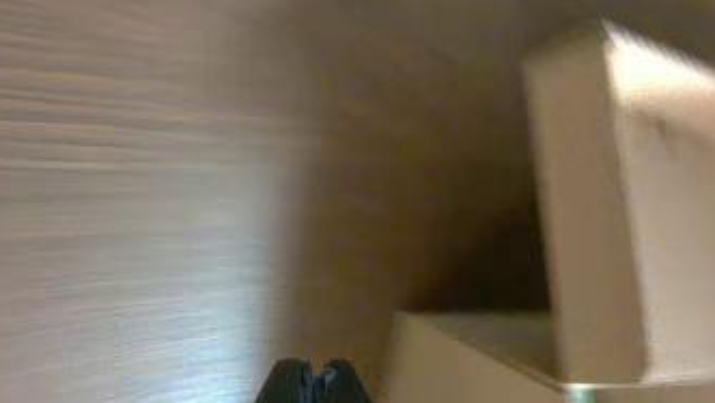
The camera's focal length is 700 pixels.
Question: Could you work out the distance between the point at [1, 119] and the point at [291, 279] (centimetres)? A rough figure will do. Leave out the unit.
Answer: 14

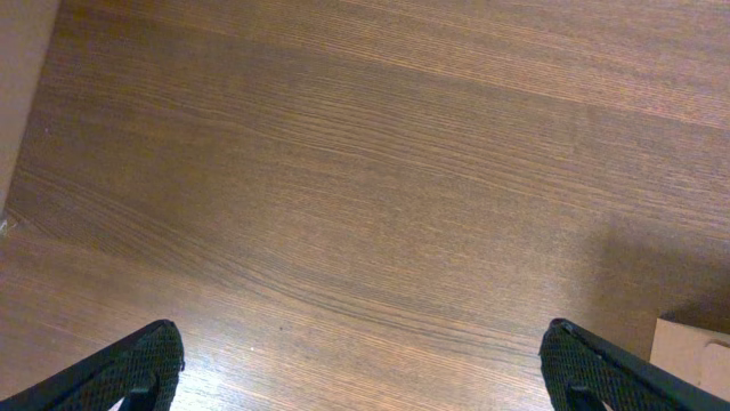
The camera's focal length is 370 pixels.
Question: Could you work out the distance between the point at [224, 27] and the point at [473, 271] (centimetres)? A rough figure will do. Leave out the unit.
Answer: 39

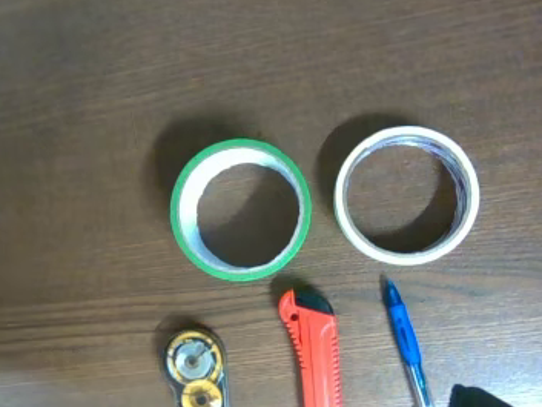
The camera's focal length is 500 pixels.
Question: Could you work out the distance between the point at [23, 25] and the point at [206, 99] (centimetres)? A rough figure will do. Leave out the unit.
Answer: 16

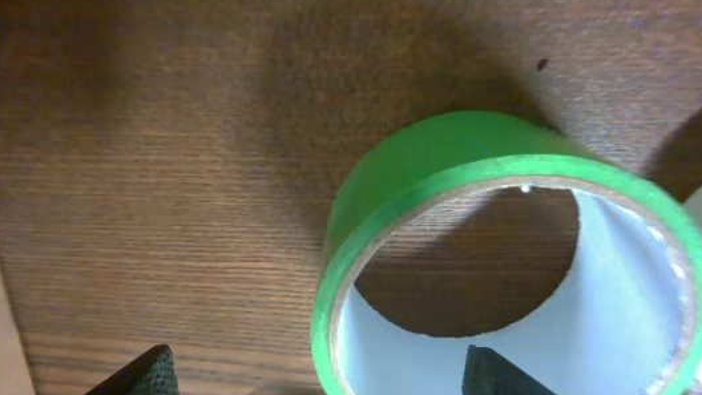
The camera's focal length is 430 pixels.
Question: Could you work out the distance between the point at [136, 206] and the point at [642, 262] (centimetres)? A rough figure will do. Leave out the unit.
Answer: 15

